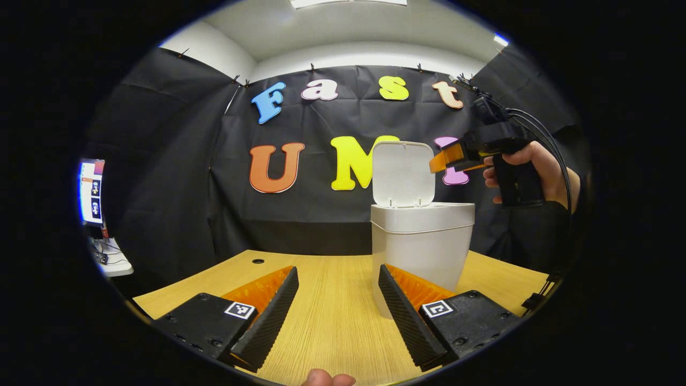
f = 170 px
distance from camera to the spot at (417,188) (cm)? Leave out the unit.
42.2
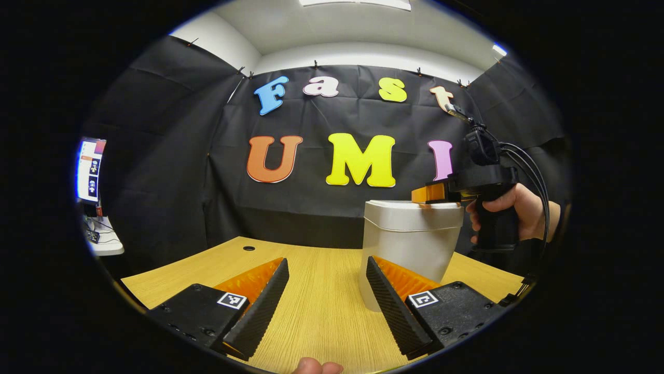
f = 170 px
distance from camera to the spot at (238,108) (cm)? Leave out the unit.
79.2
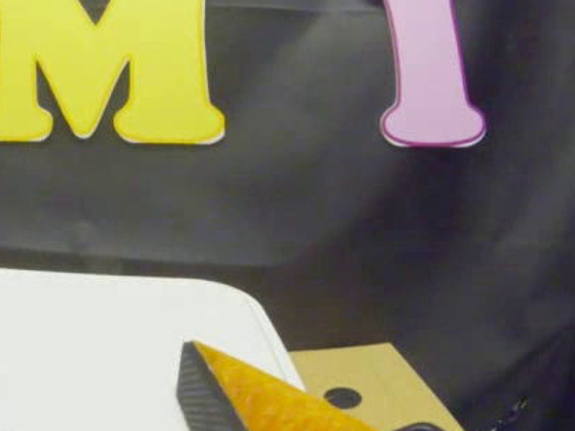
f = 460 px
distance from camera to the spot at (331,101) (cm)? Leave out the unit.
58.3
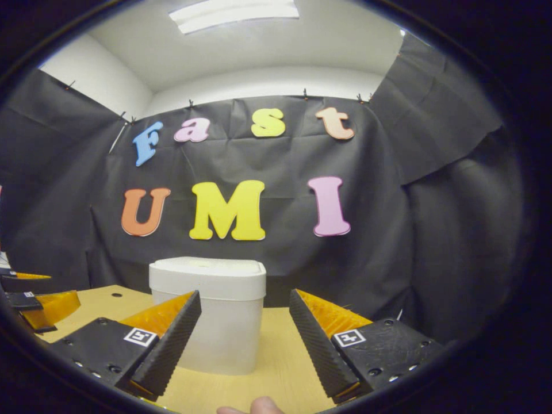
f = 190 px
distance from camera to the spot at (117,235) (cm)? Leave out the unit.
74.0
